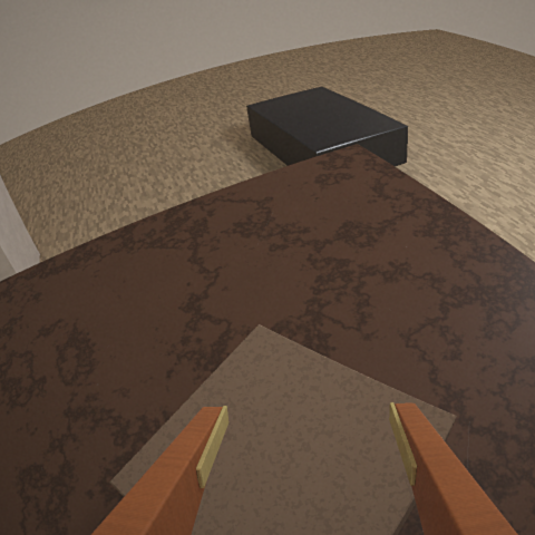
Estimate the sideways and vertical offset of the spot at (305, 445) from the gripper's line of sight. I need it in mm. A rough figure will do.
Needs 3 mm to the left and 54 mm down to point at the spot at (305, 445).
Could you estimate how far the box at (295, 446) is from the camera? I need it in mm. A rough figure will do.
188 mm or so.
Sighting down the gripper, is the box within 20 mm of that line?
No.
How far forward until the jaws are level with the spot at (305, 445)? I need it in mm. A rough figure will do.
67 mm ahead.
